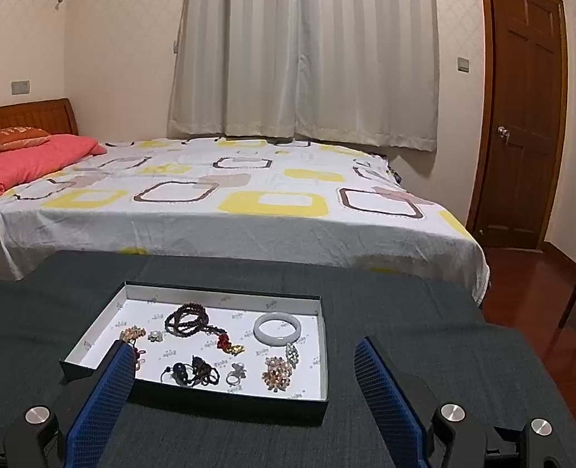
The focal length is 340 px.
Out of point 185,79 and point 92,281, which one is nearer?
point 92,281

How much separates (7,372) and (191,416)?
280 millimetres

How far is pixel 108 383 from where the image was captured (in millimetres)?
81

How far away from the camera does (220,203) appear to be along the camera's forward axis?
0.822 m

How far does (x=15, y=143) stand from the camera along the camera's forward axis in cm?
116.6

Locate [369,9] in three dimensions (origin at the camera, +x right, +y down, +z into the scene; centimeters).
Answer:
(52.2, -132.4, 167.0)

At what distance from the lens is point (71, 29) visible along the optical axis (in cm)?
177.3

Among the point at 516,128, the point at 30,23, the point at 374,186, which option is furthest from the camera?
the point at 516,128

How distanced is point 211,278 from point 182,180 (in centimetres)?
53.3

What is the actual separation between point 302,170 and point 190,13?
4.500 ft

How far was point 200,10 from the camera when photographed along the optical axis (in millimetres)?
1728

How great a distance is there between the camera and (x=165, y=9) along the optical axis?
5.859ft

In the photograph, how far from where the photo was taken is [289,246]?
0.736m

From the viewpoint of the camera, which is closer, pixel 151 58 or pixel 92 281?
pixel 92 281

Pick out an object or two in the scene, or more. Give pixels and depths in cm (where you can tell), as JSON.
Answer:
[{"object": "white bangle", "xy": [277, 328]}, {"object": "white floor", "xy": [316, 328]}, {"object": "dark bead bracelet", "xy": [188, 318]}, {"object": "ring", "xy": [237, 376]}, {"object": "door", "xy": [520, 106], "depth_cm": 184.7}]

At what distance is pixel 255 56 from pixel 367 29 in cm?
68.4

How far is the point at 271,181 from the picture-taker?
1.058 meters

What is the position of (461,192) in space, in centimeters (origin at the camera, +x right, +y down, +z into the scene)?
(121.2, -29.9, 215.0)
